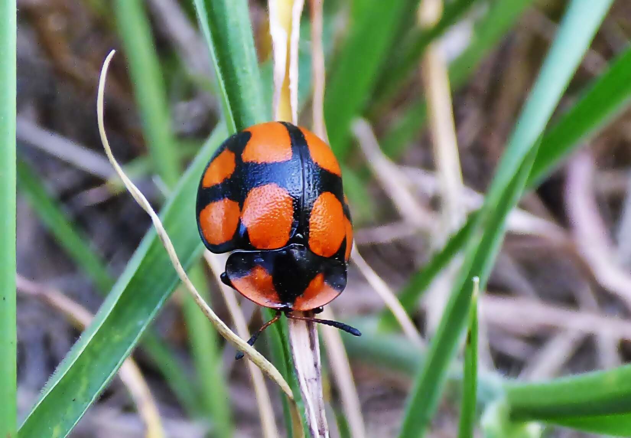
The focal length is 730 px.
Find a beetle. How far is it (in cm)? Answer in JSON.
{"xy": [277, 219], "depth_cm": 3.9}
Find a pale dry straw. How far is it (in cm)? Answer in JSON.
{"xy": [172, 250], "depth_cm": 3.1}
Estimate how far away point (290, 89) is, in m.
0.036
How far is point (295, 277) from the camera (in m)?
0.040
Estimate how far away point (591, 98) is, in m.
0.038
